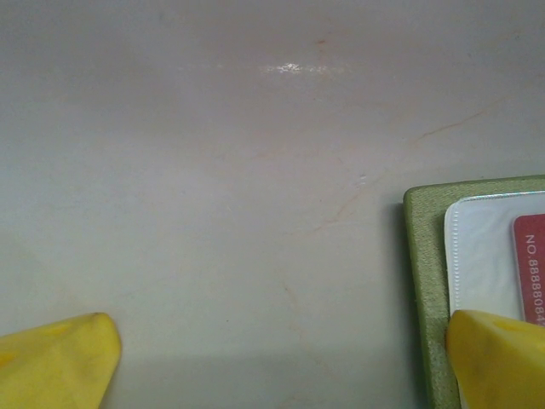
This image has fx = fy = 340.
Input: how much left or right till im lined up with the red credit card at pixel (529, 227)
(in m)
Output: right 0.07 m
